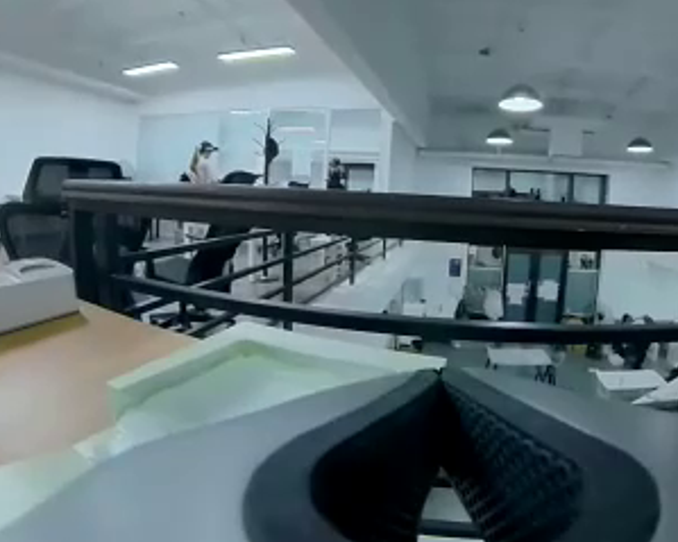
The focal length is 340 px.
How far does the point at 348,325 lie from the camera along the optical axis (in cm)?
72.1

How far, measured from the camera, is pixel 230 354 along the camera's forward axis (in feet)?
1.573

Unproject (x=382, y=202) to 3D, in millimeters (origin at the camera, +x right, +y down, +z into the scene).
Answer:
(64, -104, 520)

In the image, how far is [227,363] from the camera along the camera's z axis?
0.476 m

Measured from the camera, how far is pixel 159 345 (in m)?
0.601

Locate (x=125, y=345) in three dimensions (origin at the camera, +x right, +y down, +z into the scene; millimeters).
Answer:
(-362, 132, 571)

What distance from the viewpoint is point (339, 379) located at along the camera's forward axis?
475 mm

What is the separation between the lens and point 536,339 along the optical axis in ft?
1.976

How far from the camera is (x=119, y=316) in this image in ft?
2.237

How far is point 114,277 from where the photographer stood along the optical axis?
0.888 metres

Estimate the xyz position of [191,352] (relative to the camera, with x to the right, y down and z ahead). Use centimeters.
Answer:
(-18.6, 10.4, 44.0)

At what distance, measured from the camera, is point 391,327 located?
69.3cm
